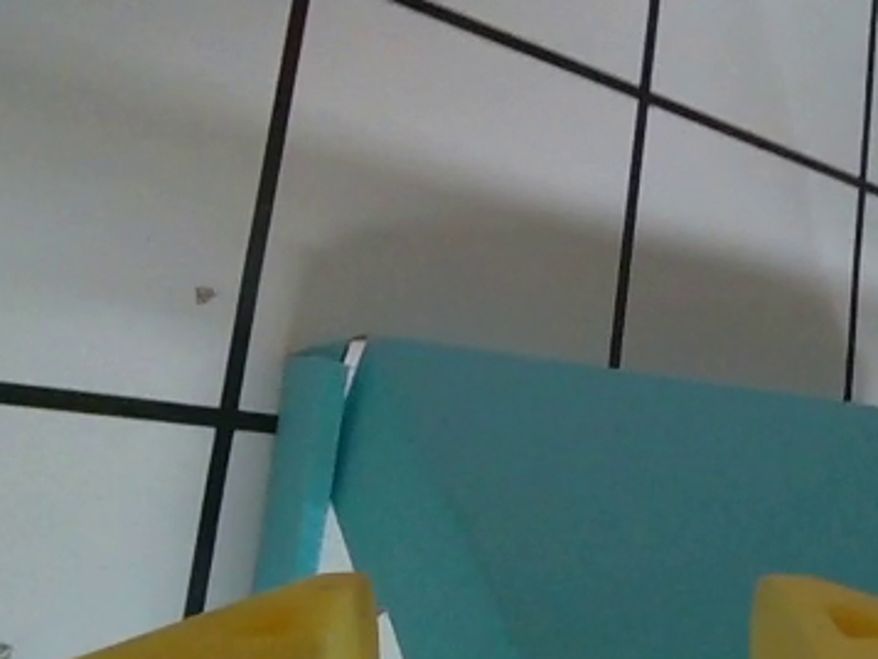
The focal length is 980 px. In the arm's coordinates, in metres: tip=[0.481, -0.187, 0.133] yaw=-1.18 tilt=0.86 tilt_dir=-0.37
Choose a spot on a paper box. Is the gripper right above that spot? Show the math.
Paper box: at (748, 556)
Where the gripper would land: (166, 497)
Error right in the picture ≈ 0.084 m
Error up in the picture ≈ -0.011 m
Picture right, in the arm's axes = (cos(yaw), sin(yaw)) = (cos(-1.18), sin(-1.18)) = (0.381, -0.925)
Picture up, in the arm's axes = (-sin(yaw), cos(yaw)) = (0.925, 0.381)
Move = error right × picture right + error up × picture up = 0.084 × (0.381, -0.925) + (-0.011) × (0.925, 0.381) = (0.022, -0.082) m
New position = tip + move = (0.481, -0.187) + (0.022, -0.082) = (0.503, -0.269) m
Distance to move = √(0.022² + (-0.082)²) = 0.085 m
Lined up (within 0.02 m)? 0.085 ≥ 0.02, so no
